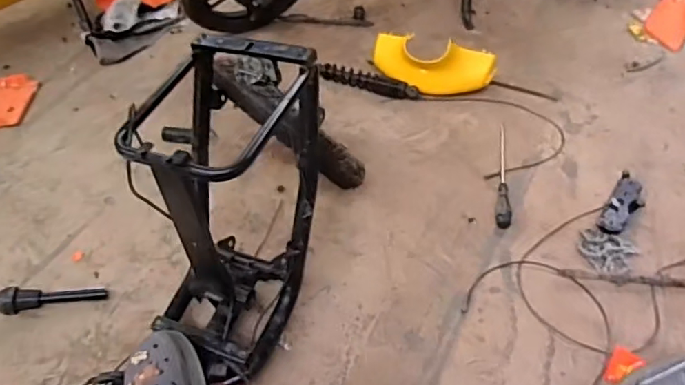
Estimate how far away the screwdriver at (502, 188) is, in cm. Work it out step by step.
Edge pixels: (503, 125), (503, 229)
Real span parallel to the image plane: about 22.1 cm
Span in the image = 229 - 125 = 104 px
Focal length: about 550 px
Distance from the camera = focal length * real span / span in the image = 550 * 22.1 / 104 = 116.9 cm
